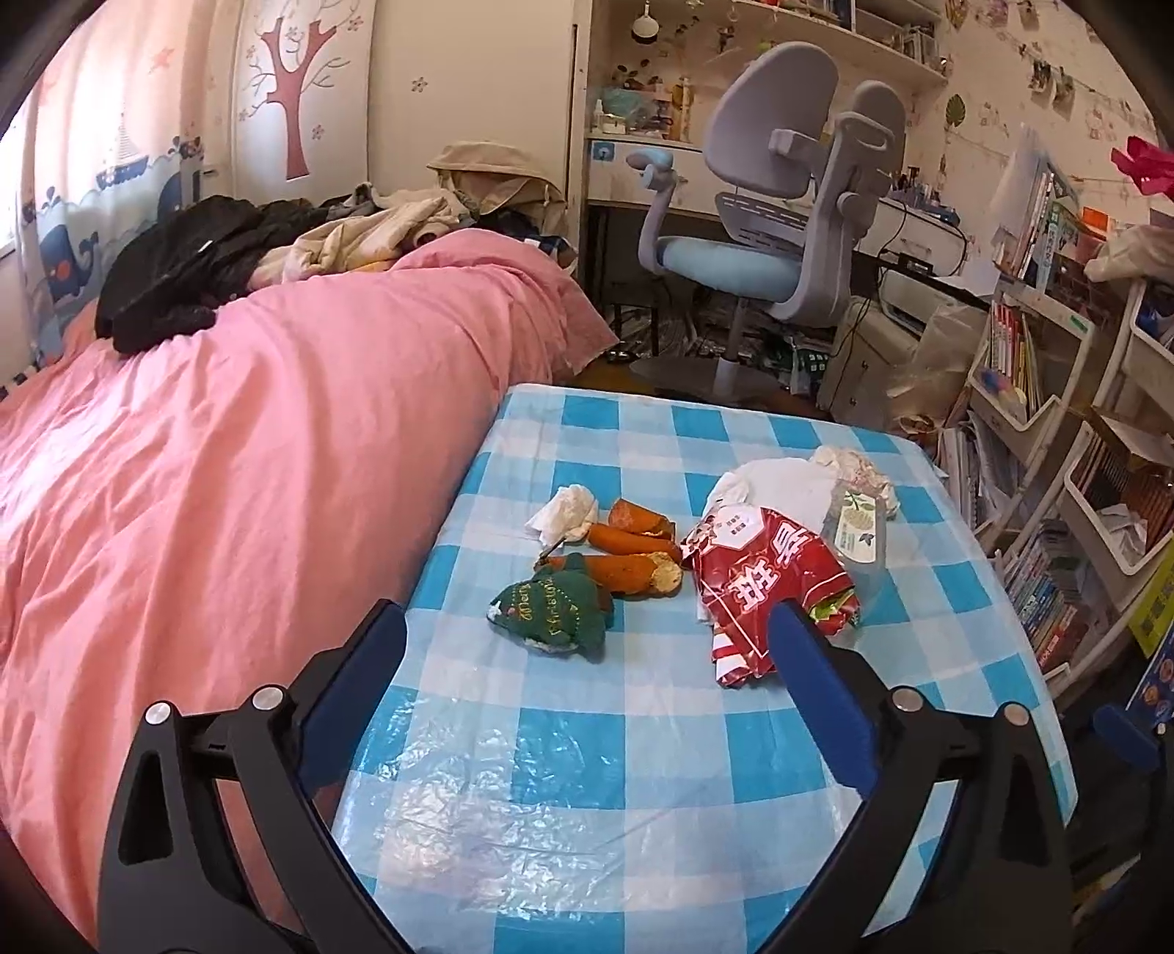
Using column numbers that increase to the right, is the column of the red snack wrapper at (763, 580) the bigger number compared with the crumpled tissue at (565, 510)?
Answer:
yes
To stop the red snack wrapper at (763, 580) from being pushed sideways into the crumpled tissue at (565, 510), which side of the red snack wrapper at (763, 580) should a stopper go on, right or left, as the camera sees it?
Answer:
left
